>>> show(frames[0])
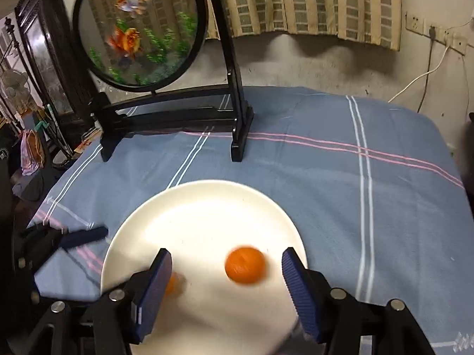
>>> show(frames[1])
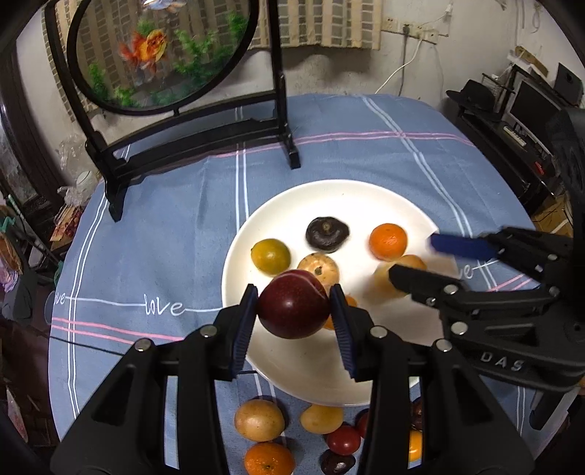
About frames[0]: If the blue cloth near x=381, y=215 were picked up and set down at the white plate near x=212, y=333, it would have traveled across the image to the left.
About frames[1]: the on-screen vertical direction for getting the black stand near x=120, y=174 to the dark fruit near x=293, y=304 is down
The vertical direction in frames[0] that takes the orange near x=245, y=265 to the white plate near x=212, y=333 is down.
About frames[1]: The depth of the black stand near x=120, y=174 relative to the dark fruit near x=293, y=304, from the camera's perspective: farther.
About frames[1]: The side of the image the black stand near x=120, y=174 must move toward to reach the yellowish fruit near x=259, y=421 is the right.
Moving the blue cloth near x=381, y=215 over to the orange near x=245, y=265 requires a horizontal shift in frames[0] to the left.
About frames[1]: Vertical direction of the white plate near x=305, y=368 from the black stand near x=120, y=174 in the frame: down
